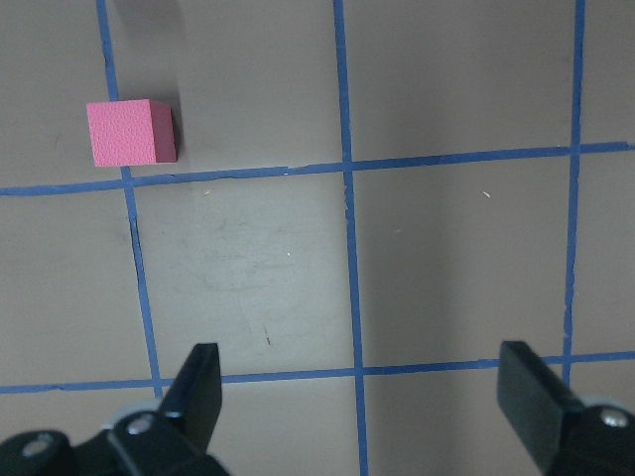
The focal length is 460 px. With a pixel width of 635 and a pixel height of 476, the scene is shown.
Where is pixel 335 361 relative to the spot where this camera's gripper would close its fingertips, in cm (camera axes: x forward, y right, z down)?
(38.2, 0.0, 10.7)

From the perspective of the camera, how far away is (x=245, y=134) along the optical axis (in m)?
0.493

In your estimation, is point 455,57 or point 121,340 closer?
point 455,57

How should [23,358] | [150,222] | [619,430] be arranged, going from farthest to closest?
[23,358]
[150,222]
[619,430]

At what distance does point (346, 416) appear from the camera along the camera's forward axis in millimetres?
555

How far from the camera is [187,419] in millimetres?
112

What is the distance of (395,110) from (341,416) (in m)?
0.358

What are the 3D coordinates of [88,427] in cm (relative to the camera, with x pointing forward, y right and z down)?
(56.4, -28.9, 23.4)

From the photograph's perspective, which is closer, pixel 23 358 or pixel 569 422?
pixel 569 422

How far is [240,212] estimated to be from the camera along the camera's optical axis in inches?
20.04

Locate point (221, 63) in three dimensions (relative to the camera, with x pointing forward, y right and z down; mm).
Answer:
(479, -107, -178)

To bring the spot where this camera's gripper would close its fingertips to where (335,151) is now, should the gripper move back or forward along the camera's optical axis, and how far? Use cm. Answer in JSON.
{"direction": "forward", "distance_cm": 33.5}

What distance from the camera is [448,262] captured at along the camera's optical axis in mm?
515

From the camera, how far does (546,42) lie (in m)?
0.468

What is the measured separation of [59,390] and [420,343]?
0.434 metres

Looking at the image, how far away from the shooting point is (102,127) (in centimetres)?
43.6

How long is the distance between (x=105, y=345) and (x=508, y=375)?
52.0cm

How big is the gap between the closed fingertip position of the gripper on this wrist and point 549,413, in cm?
6.5

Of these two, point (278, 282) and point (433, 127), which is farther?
point (278, 282)

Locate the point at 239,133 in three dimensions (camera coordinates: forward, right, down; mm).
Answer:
(492, -91, -109)

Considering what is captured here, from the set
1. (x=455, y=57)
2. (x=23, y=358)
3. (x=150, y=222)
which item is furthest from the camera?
(x=23, y=358)

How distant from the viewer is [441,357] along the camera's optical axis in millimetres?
537

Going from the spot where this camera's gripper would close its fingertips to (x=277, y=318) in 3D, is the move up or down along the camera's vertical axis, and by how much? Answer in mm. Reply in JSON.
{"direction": "down", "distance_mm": 56}

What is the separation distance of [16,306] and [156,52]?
0.333 m

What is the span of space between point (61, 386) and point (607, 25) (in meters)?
0.723

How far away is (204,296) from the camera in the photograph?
0.529 metres

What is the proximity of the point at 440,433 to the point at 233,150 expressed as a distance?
0.409m
